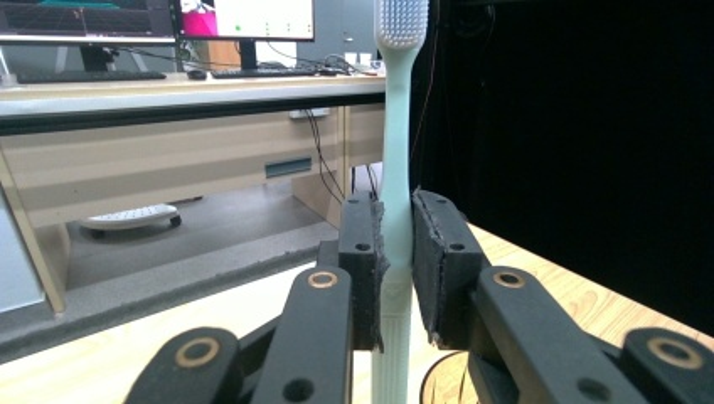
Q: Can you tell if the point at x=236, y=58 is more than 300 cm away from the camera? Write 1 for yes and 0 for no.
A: 0
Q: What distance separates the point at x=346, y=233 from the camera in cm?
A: 8.6
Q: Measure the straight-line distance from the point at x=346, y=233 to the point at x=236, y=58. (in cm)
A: 193.6
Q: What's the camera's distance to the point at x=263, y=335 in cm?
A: 6.9
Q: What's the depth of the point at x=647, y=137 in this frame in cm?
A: 96.3
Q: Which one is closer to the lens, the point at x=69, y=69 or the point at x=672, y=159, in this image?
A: point at x=672, y=159
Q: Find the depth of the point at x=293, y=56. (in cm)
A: 189.9
